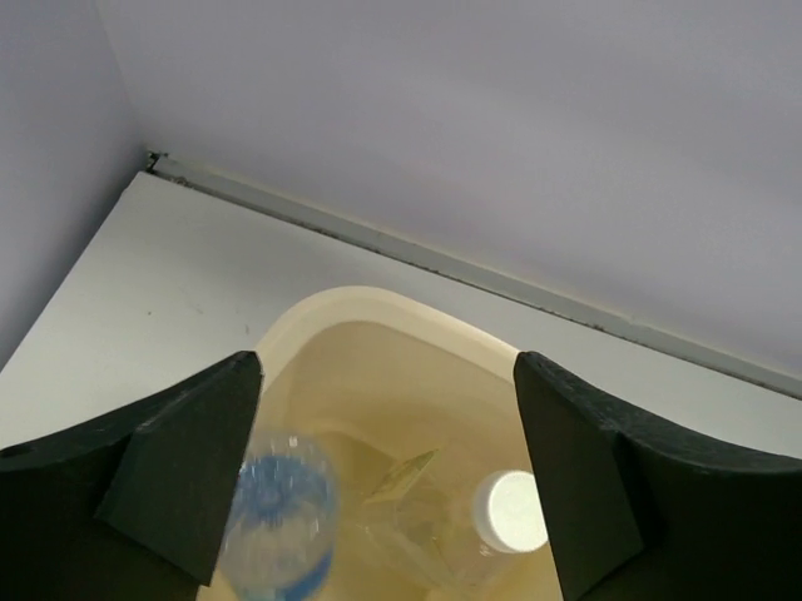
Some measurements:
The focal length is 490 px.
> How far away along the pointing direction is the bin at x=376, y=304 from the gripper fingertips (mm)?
75 mm.
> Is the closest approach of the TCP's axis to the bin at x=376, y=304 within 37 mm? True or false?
False.
